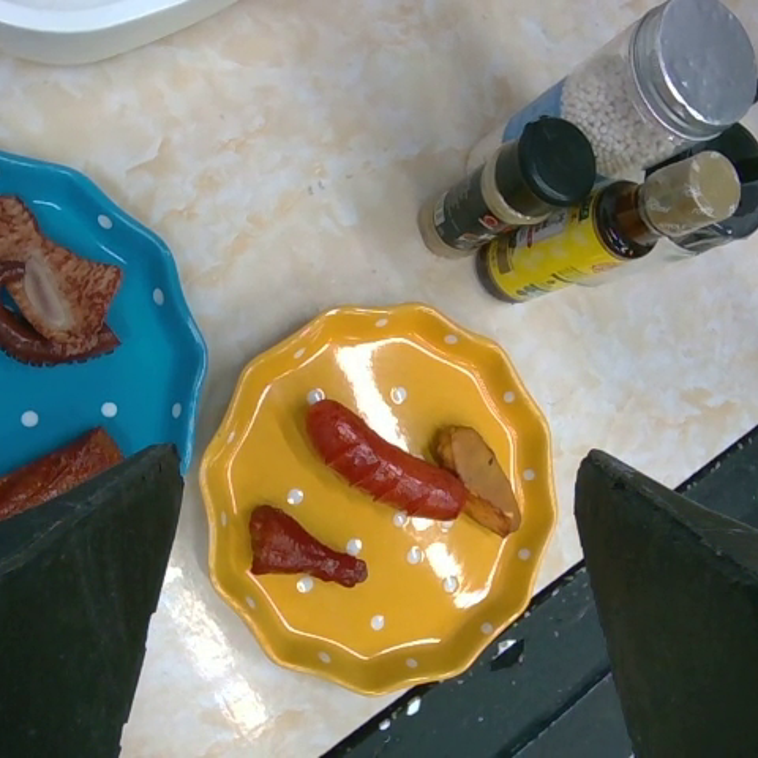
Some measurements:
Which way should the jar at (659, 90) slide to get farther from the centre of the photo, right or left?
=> Right
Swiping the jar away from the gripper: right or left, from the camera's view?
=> Right
